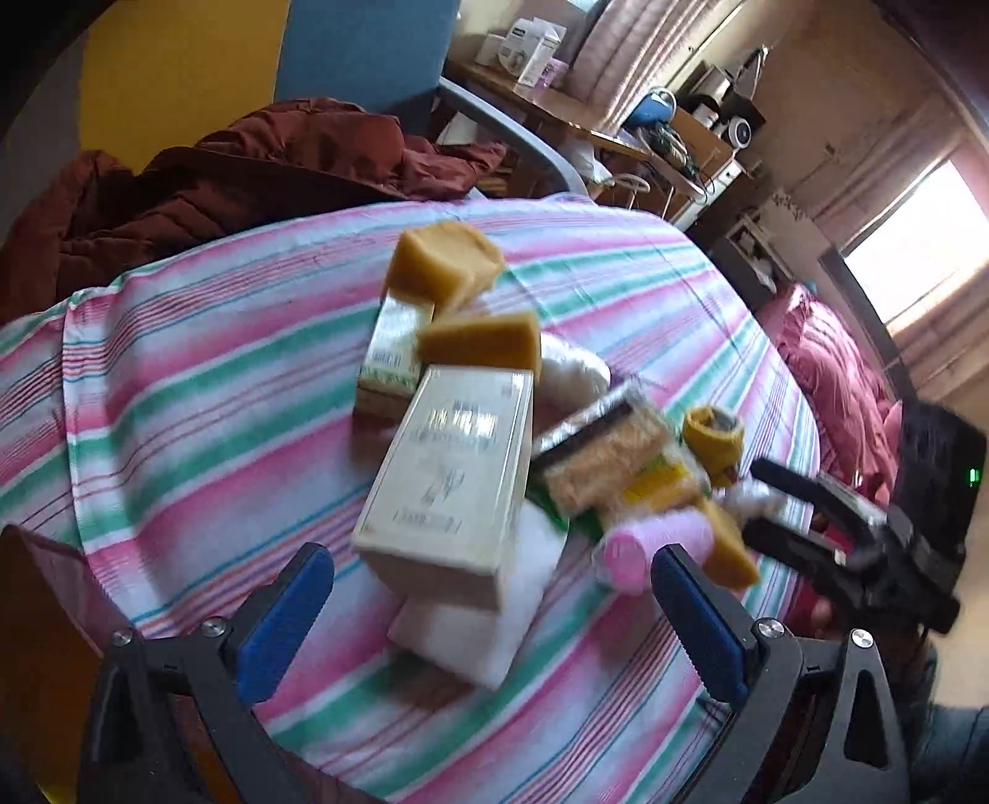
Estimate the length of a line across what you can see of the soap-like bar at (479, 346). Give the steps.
True size ~ 6.2 cm
Edge pixels: (418, 346), (540, 346)
Size in the image = 540 - 418 = 122 px
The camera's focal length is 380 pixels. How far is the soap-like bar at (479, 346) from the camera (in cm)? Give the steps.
Depth = focal length * true size / size in the image = 380 * 6.2 / 122 = 19.3 cm
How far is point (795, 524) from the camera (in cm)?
34.9
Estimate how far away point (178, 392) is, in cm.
15.6
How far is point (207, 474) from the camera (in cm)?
14.9
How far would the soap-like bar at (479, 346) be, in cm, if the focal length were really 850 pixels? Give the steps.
Depth = focal length * true size / size in the image = 850 * 6.2 / 122 = 43.2 cm
